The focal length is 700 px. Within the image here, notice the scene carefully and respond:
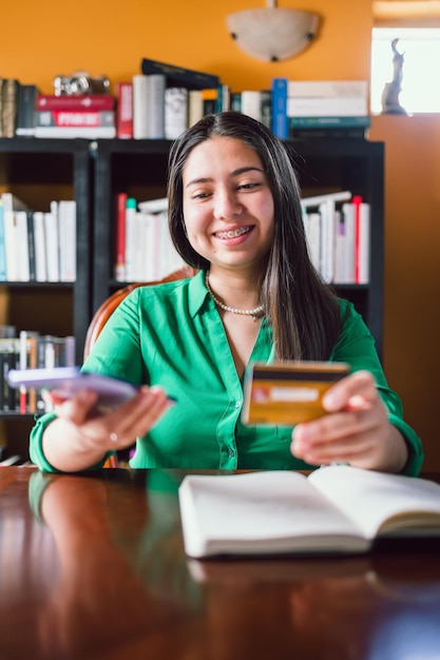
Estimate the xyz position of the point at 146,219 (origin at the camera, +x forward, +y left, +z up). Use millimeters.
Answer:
(2398, 255, 380)

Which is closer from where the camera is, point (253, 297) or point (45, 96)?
point (253, 297)

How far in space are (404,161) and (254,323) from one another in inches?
64.2

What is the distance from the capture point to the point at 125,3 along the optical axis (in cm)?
271

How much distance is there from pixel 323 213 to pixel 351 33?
83cm

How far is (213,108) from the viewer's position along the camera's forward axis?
8.04 ft

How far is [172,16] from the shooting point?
2707 mm

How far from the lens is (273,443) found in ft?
3.92

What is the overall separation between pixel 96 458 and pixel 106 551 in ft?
1.12

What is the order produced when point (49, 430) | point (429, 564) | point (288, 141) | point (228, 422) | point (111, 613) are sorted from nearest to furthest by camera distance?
1. point (111, 613)
2. point (429, 564)
3. point (49, 430)
4. point (228, 422)
5. point (288, 141)

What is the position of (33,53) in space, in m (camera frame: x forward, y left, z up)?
(2.70, 0.72, 1.07)

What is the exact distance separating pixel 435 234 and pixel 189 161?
1.64m

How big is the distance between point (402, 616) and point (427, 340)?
2.35 metres

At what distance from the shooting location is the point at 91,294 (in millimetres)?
2365

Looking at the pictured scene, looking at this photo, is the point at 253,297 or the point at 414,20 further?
the point at 414,20

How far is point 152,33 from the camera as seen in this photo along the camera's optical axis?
106 inches

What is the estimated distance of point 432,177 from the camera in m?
2.71

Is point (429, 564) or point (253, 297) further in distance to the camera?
point (253, 297)

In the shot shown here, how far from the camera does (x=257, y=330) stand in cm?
135

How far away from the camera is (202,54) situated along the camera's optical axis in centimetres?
269

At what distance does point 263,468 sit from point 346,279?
1.30 metres

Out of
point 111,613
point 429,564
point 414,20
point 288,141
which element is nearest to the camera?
point 111,613

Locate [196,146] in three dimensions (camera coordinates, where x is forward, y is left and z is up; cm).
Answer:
(135, 5, 36)
